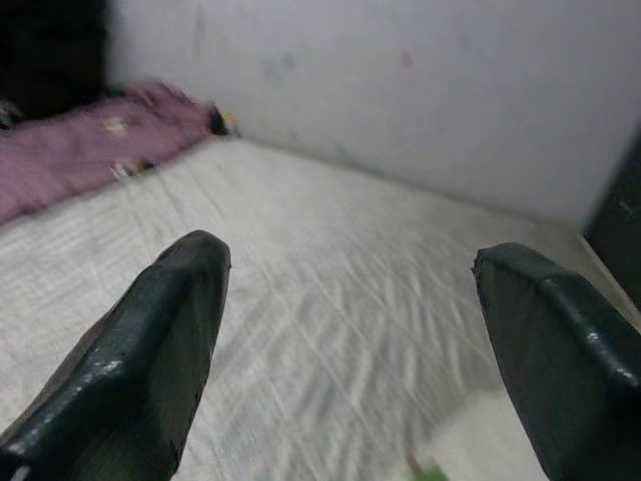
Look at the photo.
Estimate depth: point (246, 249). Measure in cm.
86.4
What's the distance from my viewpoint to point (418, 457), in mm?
407
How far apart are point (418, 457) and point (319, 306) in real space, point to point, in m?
0.363
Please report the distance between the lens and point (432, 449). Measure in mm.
415
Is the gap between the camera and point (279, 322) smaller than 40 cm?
nope
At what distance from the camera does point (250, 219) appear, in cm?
97.7
